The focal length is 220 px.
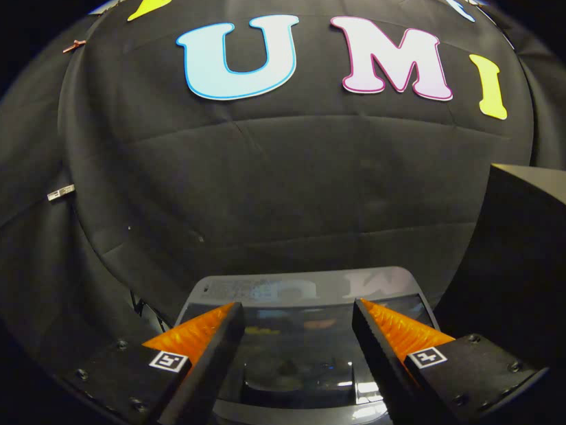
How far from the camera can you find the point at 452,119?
1.571 feet

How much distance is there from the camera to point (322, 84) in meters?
0.47

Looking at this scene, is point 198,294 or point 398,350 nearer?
point 398,350

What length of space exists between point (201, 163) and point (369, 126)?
0.45 meters

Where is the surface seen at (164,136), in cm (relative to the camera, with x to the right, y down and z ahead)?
(-31.6, -23.0, 50.8)

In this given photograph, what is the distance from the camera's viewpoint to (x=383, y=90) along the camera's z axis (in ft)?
1.52

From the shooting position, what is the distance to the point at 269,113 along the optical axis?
1.638 feet

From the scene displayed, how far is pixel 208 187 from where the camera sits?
1.896 ft

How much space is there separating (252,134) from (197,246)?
0.42 meters

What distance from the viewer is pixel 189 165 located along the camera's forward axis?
0.55 metres

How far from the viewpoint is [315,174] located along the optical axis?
571mm

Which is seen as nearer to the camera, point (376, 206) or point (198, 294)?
point (198, 294)

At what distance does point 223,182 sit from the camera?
0.57 meters

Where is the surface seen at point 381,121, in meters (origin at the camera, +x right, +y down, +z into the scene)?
(0.254, -0.276, 0.505)

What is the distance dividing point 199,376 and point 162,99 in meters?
0.65

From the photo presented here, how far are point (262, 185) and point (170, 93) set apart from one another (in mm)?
389

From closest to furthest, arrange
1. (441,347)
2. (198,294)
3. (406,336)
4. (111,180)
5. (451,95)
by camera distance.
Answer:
(441,347) → (406,336) → (198,294) → (451,95) → (111,180)

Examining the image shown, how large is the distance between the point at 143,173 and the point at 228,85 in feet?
1.18

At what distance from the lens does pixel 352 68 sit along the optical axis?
1.445ft

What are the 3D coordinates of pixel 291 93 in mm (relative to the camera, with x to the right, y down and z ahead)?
(16, -332, 477)

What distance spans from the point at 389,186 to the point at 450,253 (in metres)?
0.46

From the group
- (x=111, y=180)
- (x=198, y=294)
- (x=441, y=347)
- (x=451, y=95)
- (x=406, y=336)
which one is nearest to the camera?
(x=441, y=347)

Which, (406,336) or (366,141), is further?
(366,141)
